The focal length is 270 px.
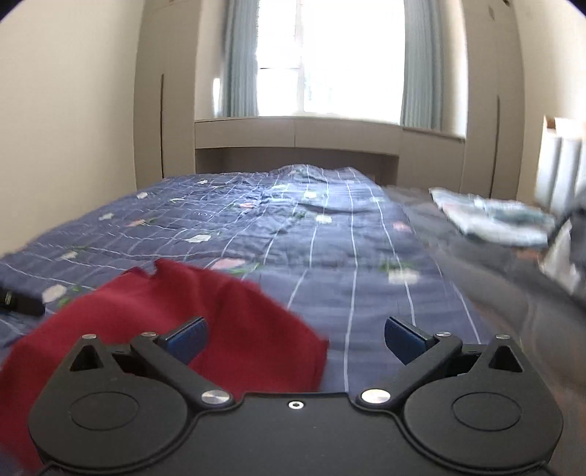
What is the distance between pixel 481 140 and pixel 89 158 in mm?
2624

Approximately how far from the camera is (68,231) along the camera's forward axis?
51.9cm

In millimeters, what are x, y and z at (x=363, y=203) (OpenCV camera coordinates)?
(181, -130, 722)

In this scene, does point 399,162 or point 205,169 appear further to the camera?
point 205,169

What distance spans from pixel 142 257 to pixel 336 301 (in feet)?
1.100

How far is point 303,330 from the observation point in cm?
21.3

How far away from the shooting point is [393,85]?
1.886 m

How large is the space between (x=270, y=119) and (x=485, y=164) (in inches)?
59.93

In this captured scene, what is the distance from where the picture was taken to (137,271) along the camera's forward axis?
285 mm

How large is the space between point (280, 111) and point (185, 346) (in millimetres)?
2376

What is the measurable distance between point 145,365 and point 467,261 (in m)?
0.593

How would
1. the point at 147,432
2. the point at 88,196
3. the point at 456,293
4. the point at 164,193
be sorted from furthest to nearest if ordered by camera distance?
the point at 88,196
the point at 164,193
the point at 456,293
the point at 147,432

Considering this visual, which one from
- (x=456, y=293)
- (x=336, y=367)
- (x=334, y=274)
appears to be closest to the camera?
(x=336, y=367)

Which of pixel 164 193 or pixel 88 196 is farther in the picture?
pixel 88 196

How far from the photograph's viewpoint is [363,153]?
174.4cm

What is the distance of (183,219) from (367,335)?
0.521 metres

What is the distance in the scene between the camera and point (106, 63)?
1.176 meters

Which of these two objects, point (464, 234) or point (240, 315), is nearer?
point (240, 315)

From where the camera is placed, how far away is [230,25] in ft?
5.471

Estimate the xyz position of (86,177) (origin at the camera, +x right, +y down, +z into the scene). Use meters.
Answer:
(-1.336, -0.464, 1.311)

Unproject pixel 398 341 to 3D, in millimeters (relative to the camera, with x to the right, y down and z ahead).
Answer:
(47, 41, 115)

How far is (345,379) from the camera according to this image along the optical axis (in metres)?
0.201

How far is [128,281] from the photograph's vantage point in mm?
266
